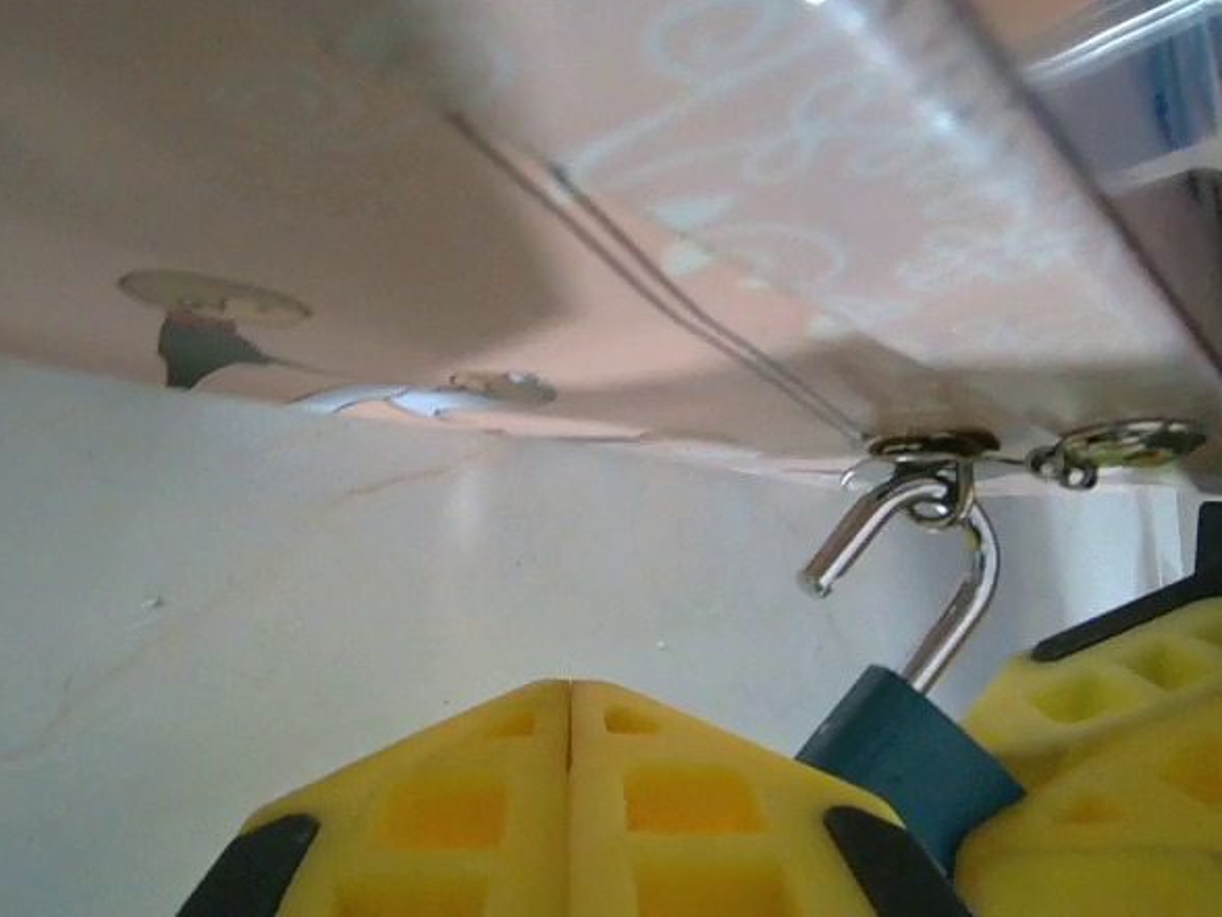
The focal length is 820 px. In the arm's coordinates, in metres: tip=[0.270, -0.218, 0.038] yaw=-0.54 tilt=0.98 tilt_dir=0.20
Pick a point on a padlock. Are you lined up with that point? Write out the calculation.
Padlock: at (886, 741)
Where the gripper would land if lowered straight down: (427, 693)
Offset right in the image ≈ 0.022 m
Offset up in the image ≈ -0.002 m
Image right, in the arm's axes = (cos(yaw), sin(yaw)) = (cos(-0.54), sin(-0.54)) = (0.858, -0.514)
Image up, in the arm's axes = (-sin(yaw), cos(yaw)) = (0.514, 0.858)
Move = offset right * image right + offset up * image up = 0.022 * (0.858, -0.514) + (-0.002) * (0.514, 0.858) = (0.018, -0.013) m
Target = tip + move = (0.270, -0.218) + (0.018, -0.013) = (0.288, -0.231) m
Distance to move = sqrt(0.018^2 + (-0.013)^2) = 0.022 m
Lined up (within 0.02 m)? 0.022 >= 0.02, so no
